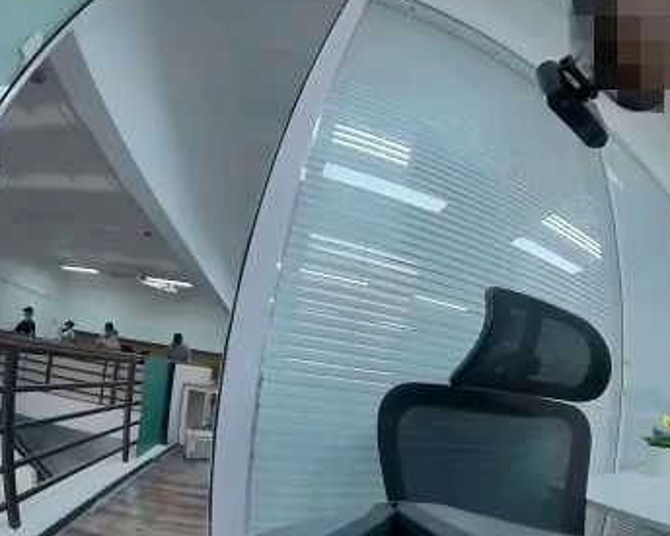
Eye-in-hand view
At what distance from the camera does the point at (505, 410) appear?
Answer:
In camera coordinates, the point at (505, 410) has a depth of 43.9 cm.
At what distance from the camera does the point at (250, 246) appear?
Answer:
In camera coordinates, the point at (250, 246) has a depth of 52.6 cm.
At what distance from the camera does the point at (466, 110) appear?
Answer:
In camera coordinates, the point at (466, 110) has a depth of 80.5 cm.
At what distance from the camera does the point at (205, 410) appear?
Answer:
In camera coordinates, the point at (205, 410) has a depth of 313.7 cm.
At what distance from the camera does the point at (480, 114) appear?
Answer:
In camera coordinates, the point at (480, 114) has a depth of 81.7 cm.
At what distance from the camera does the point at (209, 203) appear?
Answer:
In camera coordinates, the point at (209, 203) has a depth of 316.3 cm.
